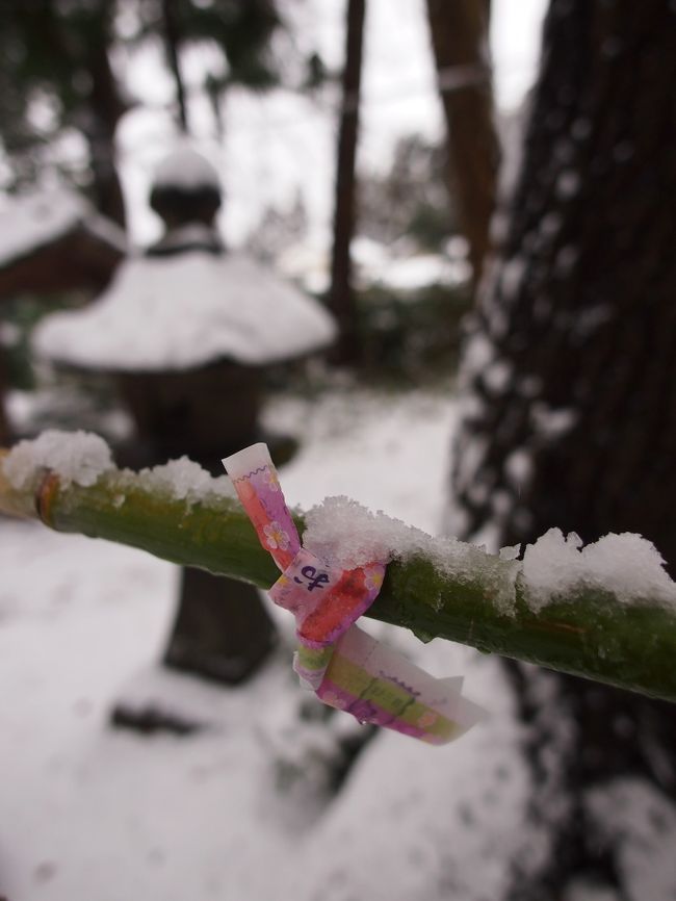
Input: Which of the stone lantern at [191, 377] and point [458, 714] is at the greater distance from the camera?
Output: stone lantern at [191, 377]
Input: what is distance of point [262, 685] to the camera
Use cm.
Output: 229
Input: Is the camera more than 30 cm away from point [489, 596]?
Output: yes
Input: Looking at this photo, what's the depth of point [556, 735] (cm)?
Output: 137
Input: Quick check: how far is point [556, 735] from the stone lantern at [191, 377] (cm)?
Output: 136
